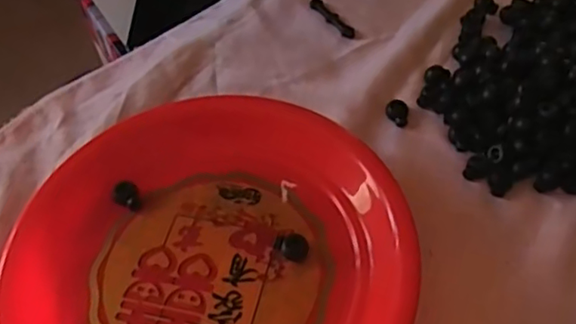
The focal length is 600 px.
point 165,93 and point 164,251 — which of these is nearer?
point 164,251

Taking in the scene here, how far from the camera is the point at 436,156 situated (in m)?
0.469

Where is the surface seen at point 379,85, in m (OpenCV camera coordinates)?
(0.078, -0.065, 0.505)

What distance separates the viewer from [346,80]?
20.02 inches

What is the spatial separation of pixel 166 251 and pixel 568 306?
278 millimetres

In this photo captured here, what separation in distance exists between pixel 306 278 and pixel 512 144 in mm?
194

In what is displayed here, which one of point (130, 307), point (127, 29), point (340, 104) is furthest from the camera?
point (127, 29)

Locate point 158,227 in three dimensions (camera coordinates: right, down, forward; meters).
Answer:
(-0.090, 0.046, 0.423)

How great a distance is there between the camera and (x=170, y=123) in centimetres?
44.2

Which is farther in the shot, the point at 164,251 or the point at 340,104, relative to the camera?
the point at 340,104

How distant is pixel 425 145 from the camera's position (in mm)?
475

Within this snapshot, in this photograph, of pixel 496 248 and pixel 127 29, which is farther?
pixel 127 29

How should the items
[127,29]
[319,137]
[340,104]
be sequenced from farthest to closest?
[127,29] > [340,104] > [319,137]

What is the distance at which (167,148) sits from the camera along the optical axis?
17.44 inches

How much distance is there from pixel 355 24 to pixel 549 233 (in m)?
0.245

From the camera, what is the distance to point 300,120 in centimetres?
44.6

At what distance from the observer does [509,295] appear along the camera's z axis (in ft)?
1.344

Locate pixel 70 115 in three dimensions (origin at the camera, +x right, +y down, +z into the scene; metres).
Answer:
(-0.174, -0.037, 0.484)

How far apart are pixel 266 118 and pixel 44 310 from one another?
0.196 meters

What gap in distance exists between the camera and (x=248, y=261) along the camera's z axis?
40.4cm

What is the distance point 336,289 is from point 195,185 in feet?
0.429

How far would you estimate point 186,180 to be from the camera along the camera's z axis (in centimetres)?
44.9

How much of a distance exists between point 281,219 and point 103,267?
0.409 feet
